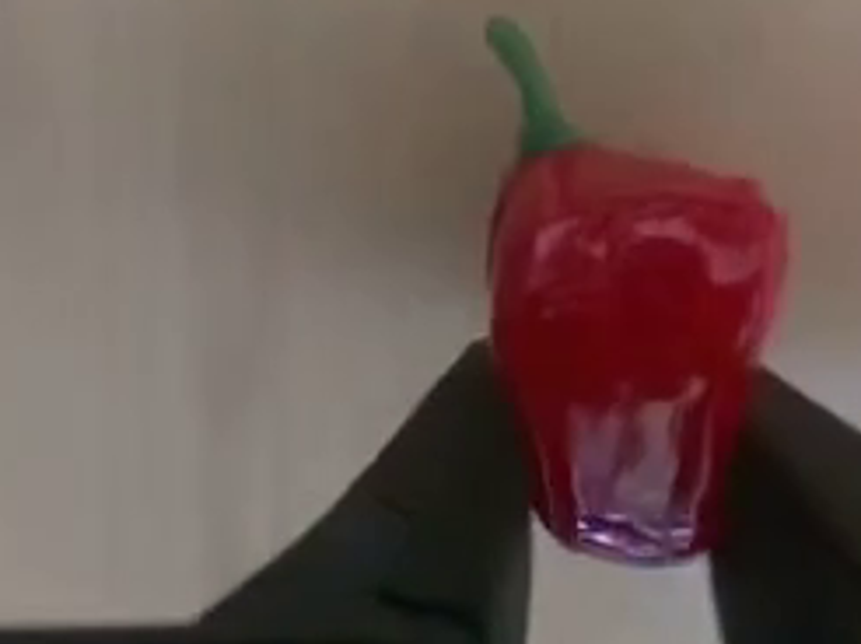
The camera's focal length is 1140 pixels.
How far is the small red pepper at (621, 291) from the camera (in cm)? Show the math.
Real size ≈ 2.2 cm
Endpoints: (491, 293), (778, 289)
Apparent size = √((778 - 491)² + (293 - 289)²) = 287 px
Distance from the camera = focal length × real size / apparent size = 1140 × 2.2 / 287 = 8.7 cm
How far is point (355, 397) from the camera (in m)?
0.125
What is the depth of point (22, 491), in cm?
13.8
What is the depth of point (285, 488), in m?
0.130
